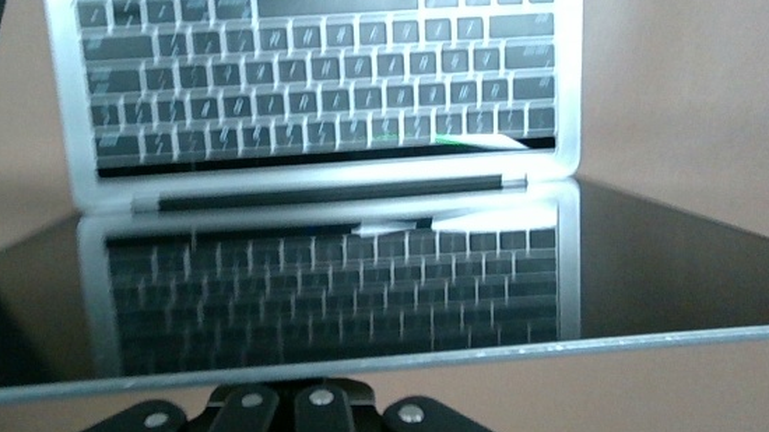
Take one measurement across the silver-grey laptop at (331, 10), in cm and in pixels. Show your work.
Physical size ≈ 30.2 cm
Opposite edges: (46, 13), (581, 8)
Size in the image = √((581 - 46)² + (13 - 8)²) = 535 px
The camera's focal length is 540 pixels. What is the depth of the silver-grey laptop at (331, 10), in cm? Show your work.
Depth = focal length × physical size / size in the image = 540 × 30.2 / 535 = 30.5 cm
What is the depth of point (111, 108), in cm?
30.7
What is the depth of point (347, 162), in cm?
31.9
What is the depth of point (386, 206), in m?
0.31
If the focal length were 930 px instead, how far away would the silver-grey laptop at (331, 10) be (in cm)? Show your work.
Depth = focal length × physical size / size in the image = 930 × 30.2 / 535 = 52.5 cm
